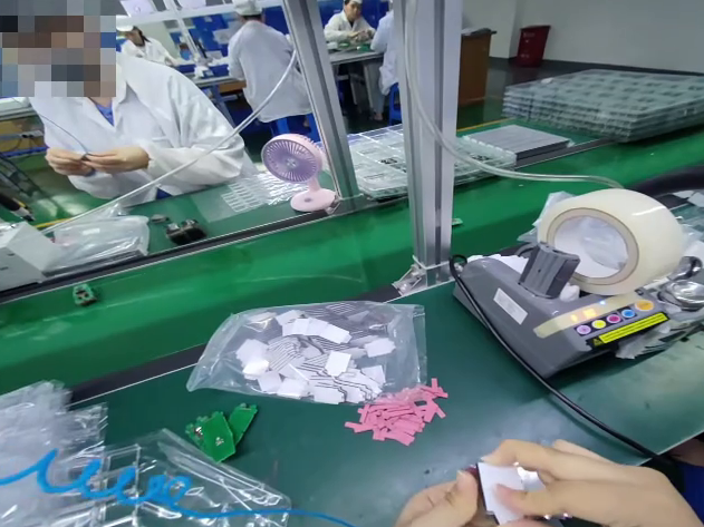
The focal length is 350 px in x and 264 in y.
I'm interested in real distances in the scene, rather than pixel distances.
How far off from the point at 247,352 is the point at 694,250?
0.592 metres

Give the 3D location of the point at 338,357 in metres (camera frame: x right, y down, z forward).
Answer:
(-0.016, 0.158, 0.428)

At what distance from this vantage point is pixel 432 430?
35.2 cm

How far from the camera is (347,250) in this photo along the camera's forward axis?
911 millimetres

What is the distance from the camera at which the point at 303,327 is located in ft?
1.538

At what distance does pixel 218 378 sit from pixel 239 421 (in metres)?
0.076

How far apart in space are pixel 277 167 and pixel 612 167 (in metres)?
0.902

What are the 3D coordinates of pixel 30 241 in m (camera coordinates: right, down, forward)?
(-0.598, -0.047, 0.728)

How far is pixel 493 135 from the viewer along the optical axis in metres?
1.047

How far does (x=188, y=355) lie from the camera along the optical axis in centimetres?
51.9

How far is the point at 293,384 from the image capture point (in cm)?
42.3

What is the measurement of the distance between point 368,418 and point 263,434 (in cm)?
12.2

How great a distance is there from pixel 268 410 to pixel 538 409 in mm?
311

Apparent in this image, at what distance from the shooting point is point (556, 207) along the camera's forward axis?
1.072 ft

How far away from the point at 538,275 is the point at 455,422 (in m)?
0.229

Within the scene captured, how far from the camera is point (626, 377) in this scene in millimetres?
373

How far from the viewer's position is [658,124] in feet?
2.920

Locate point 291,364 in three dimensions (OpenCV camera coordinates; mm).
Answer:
(-73, 168, 429)
